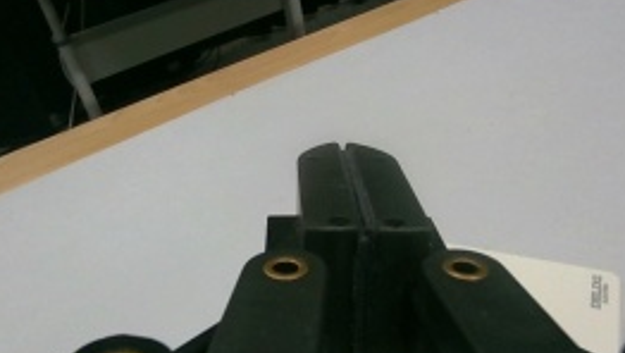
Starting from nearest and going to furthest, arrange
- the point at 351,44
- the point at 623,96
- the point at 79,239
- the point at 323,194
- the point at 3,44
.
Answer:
the point at 323,194 → the point at 79,239 → the point at 623,96 → the point at 351,44 → the point at 3,44

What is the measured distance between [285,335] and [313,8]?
247.3cm

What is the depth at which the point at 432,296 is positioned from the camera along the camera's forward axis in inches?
2.85

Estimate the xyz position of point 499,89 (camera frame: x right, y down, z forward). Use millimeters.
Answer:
(123, -57, 345)

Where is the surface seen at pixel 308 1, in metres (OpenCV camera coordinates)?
(-0.017, -0.784, 2.386)

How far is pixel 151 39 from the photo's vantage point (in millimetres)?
1744

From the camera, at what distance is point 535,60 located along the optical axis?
0.371 m

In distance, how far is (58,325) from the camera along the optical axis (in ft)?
0.759

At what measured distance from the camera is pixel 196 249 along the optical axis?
26.0 cm

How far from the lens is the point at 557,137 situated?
290mm

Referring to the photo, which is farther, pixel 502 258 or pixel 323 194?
pixel 502 258

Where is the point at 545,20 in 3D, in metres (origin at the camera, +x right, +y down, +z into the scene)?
(0.186, -0.124, 0.424)

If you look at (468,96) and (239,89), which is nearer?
(468,96)

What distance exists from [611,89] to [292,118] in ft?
0.661

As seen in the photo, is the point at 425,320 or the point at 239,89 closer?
the point at 425,320

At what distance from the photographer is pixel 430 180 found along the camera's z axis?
27.6 cm

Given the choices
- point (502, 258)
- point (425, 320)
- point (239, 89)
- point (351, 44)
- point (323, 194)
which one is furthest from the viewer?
point (351, 44)

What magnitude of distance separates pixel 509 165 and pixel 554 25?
0.198 meters

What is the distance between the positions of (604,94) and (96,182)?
320mm

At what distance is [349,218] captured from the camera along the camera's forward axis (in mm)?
90

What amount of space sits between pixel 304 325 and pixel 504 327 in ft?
0.082

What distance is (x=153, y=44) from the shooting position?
1.755 metres

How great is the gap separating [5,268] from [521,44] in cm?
37.4
